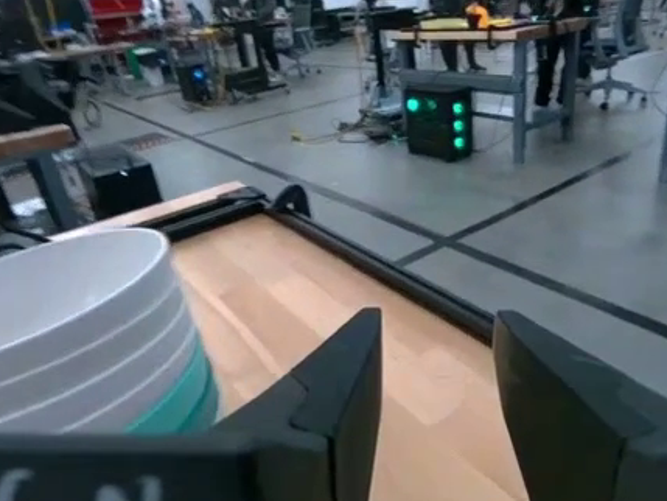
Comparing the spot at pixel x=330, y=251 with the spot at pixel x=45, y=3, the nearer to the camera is the spot at pixel x=330, y=251.
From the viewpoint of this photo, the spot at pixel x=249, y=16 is 551 centimetres away.
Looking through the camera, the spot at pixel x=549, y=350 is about 8 centimetres away.
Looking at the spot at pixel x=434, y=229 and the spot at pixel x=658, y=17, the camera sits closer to the spot at pixel x=434, y=229.
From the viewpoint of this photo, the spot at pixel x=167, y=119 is 560 centimetres away.
